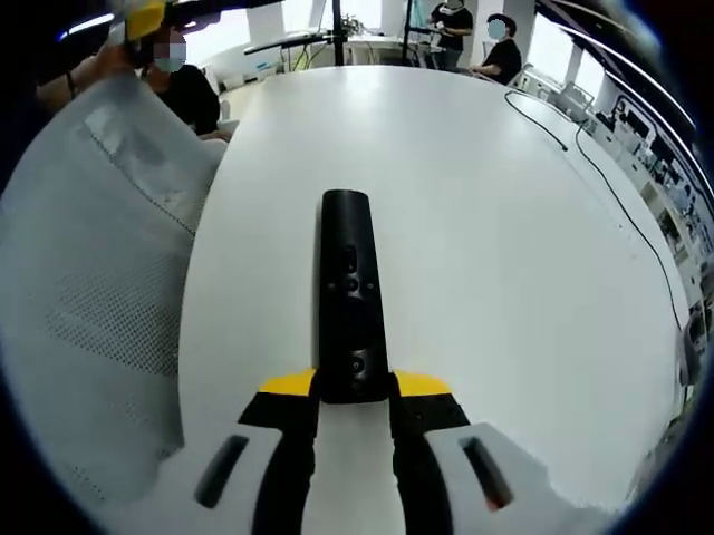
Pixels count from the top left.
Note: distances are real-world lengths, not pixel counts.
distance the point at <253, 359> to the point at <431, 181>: 21.5 cm.
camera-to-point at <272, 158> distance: 23.8 cm.
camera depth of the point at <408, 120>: 28.3 cm.
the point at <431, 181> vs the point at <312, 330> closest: The point at <312, 330>.
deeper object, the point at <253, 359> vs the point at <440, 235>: The point at <440, 235>.
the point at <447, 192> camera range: 20.3 cm.
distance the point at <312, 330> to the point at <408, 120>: 30.4 cm.
